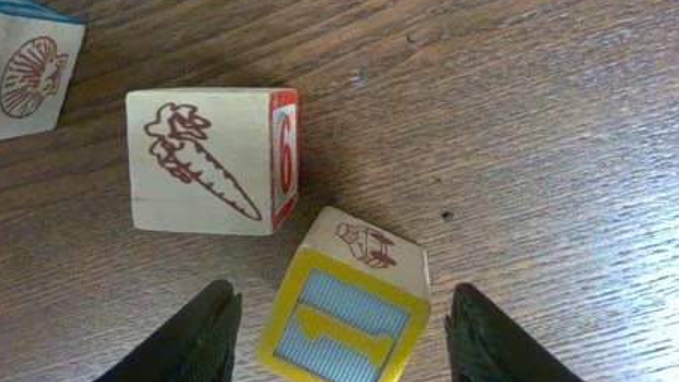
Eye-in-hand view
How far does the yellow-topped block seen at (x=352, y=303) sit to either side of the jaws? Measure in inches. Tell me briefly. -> Probably 0.1 inches to the right.
